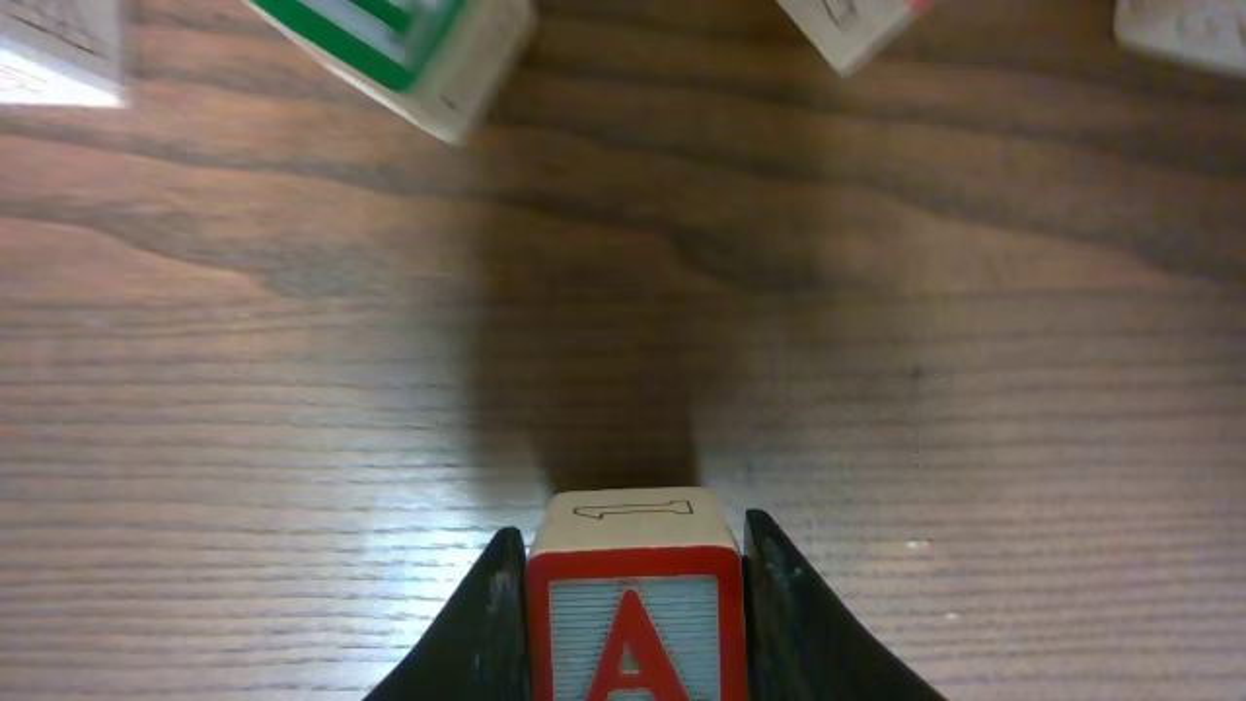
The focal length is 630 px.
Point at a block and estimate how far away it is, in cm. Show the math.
Position in the image: (633, 557)
Edges: (528, 594), (742, 594)
Size in pixels = 742 − 528 = 214 px
True size ≈ 2.7 cm
Distance from the camera = focal length × true size / size in pixels = 630 × 2.7 / 214 = 7.9 cm
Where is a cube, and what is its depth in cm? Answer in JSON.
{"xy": [63, 47], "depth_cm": 10.3}
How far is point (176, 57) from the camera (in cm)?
11.7
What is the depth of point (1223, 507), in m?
0.130
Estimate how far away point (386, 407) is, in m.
0.124
